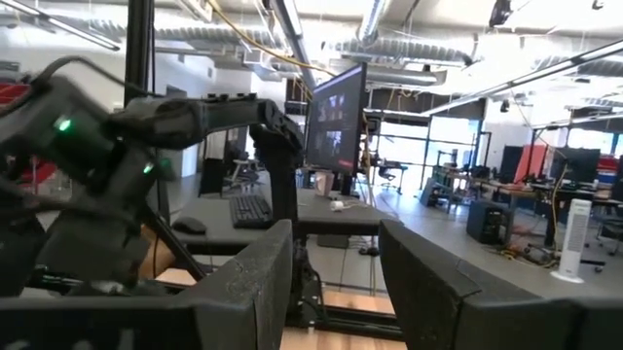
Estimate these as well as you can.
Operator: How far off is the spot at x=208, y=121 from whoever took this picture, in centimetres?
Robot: 40.1 cm
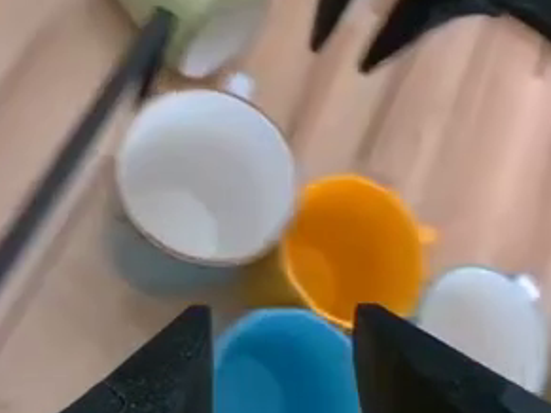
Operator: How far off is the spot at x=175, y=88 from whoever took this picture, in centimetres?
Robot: 50.1 cm
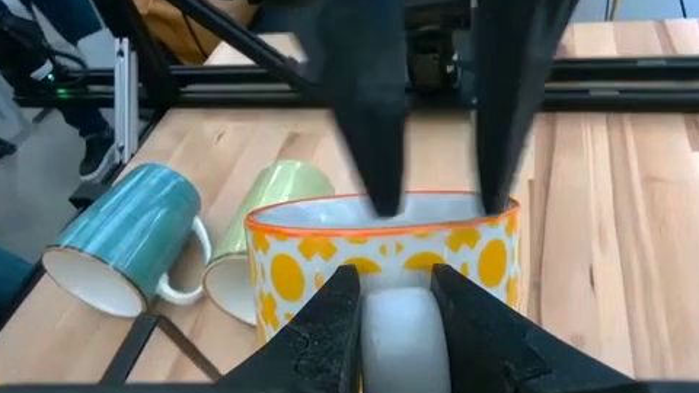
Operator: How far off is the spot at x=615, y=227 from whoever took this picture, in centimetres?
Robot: 40.0 cm
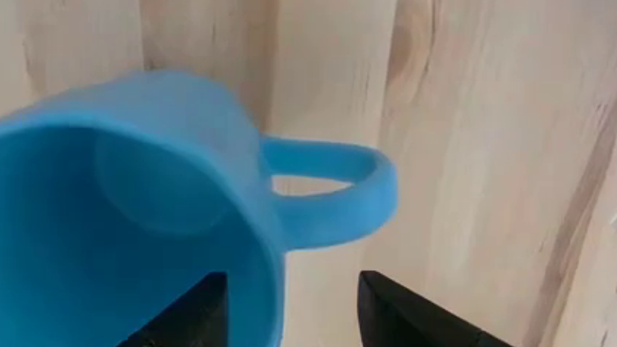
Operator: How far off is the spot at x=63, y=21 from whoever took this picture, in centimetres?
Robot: 17.2 cm
